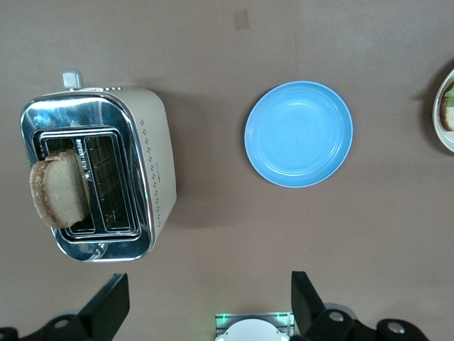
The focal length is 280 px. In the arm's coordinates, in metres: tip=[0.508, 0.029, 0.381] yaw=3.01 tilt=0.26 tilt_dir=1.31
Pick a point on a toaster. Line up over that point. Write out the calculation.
Toaster: pixel (99, 175)
Where the gripper would land: (230, 137)
Offset right in the picture ≈ -0.181 m
Offset up in the picture ≈ -0.015 m
Picture right, in the arm's axes = (cos(yaw), sin(yaw)) = (cos(3.01), sin(3.01)) = (-0.991, 0.131)
Picture up, in the arm's axes = (-sin(yaw), cos(yaw)) = (-0.131, -0.991)
Move = offset right × picture right + offset up × picture up = -0.181 × (-0.991, 0.131) + (-0.015) × (-0.131, -0.991) = (0.181, -0.009) m
New position = tip + move = (0.508, 0.029) + (0.181, -0.009) = (0.689, 0.020) m
Distance to move = √(0.181² + (-0.009)²) = 0.181 m
Lined up to begin with (within 0.02 m)? 0.181 ≥ 0.02, so no
